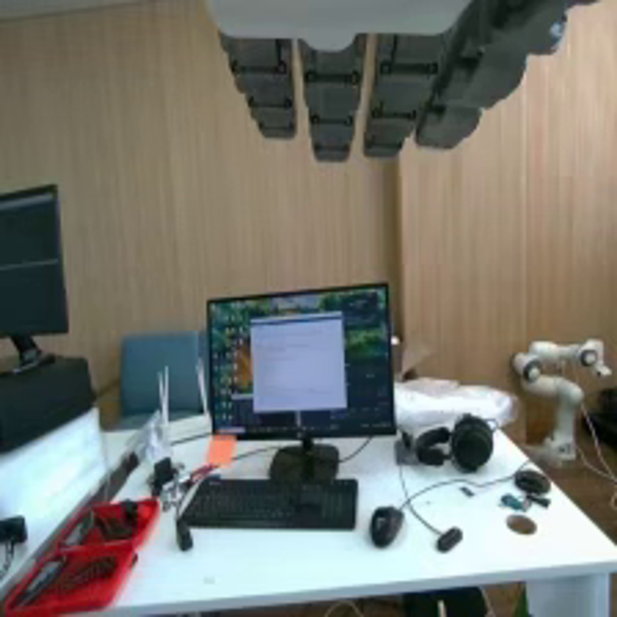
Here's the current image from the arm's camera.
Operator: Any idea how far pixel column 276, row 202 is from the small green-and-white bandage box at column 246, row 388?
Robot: I can't see the small green-and-white bandage box here.
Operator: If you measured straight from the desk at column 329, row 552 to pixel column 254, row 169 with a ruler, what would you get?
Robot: About 2.27 m, straight-line.
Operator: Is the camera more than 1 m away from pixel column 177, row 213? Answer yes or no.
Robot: Yes.
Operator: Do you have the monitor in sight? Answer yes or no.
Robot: Yes.
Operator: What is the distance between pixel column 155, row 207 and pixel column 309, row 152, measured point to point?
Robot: About 1.16 m.
